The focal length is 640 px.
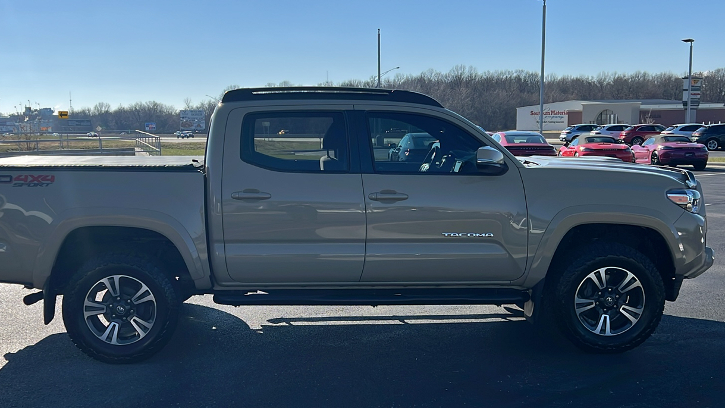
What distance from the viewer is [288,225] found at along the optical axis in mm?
4699

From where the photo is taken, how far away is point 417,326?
19.0 feet

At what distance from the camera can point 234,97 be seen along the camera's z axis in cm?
495

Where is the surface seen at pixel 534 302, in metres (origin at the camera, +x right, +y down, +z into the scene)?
(1.33, 0.76, 5.06)

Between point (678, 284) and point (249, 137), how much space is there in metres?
3.60

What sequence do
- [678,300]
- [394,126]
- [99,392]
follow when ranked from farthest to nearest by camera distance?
[678,300] > [394,126] > [99,392]

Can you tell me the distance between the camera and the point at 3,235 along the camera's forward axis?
460 cm

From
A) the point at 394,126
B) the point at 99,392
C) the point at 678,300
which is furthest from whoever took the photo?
the point at 678,300

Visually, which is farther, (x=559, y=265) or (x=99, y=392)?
(x=559, y=265)

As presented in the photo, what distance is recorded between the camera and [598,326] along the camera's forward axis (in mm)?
5060

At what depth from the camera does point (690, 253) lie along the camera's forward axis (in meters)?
5.07

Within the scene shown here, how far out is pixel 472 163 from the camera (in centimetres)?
491

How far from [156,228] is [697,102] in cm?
6712

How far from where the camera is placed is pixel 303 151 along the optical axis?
4.90 meters

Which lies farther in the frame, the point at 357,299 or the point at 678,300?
the point at 678,300

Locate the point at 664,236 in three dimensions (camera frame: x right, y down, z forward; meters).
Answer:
(2.31, 0.25, 5.06)

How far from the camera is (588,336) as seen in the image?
5003mm

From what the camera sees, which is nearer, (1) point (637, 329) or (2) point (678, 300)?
(1) point (637, 329)

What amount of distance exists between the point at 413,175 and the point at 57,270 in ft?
9.29

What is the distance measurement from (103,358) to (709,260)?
4.74 meters

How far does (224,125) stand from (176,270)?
4.14ft

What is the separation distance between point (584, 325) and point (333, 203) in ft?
7.10

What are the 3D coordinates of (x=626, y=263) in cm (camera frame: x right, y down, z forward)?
(199, 45, 497)
